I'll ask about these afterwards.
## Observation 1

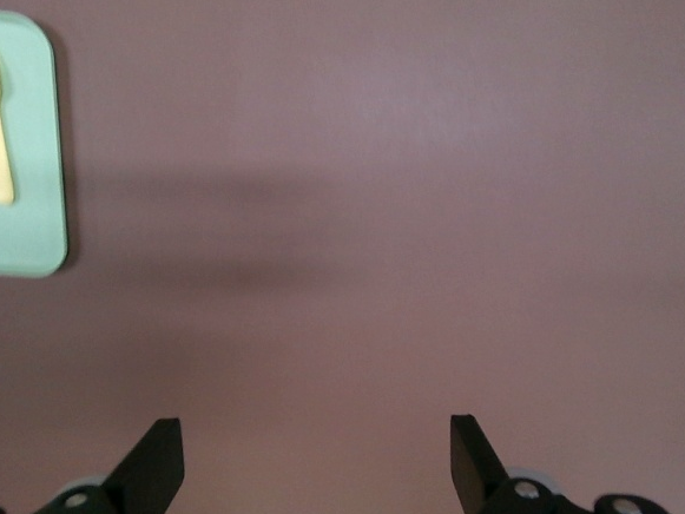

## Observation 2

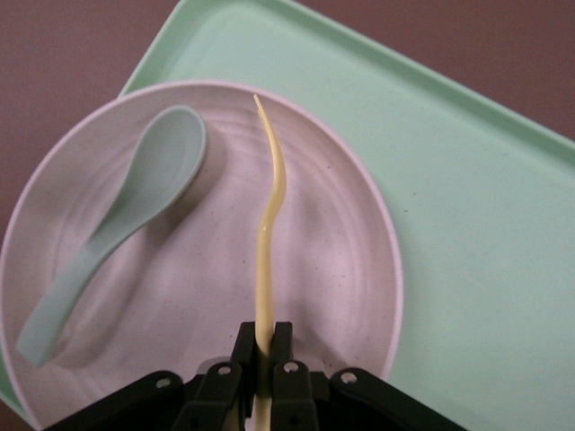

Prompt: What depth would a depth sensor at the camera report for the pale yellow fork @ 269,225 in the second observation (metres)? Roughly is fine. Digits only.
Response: 0.16

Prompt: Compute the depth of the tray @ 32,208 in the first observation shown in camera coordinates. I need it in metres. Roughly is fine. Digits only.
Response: 0.50

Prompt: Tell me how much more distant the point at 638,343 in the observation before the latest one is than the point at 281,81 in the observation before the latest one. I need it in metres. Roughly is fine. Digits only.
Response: 0.09

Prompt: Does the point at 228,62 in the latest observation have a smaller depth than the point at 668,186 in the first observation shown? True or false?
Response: True

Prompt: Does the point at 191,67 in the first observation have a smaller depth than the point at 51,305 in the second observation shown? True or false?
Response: False

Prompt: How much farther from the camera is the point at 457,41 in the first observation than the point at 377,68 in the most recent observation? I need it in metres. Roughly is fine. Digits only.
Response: 0.28

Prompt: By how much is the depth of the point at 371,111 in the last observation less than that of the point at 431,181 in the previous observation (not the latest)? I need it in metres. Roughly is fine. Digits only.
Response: 0.32

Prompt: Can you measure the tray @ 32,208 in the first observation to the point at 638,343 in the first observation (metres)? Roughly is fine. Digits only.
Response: 0.73

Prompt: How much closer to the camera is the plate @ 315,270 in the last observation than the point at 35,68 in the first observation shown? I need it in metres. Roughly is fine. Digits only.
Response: 0.28

